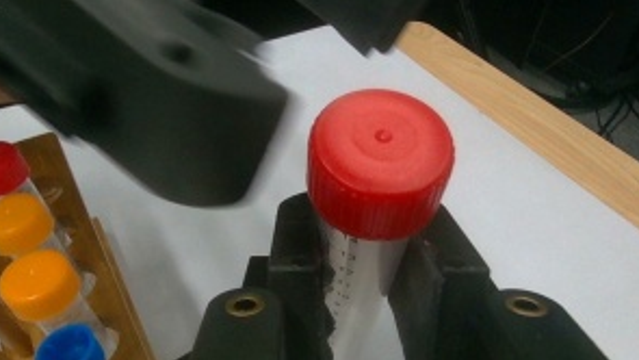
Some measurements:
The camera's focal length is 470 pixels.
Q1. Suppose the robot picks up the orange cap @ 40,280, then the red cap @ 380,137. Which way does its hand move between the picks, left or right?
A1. right

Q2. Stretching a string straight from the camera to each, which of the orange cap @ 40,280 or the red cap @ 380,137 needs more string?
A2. the orange cap

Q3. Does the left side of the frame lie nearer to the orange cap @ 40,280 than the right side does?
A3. yes

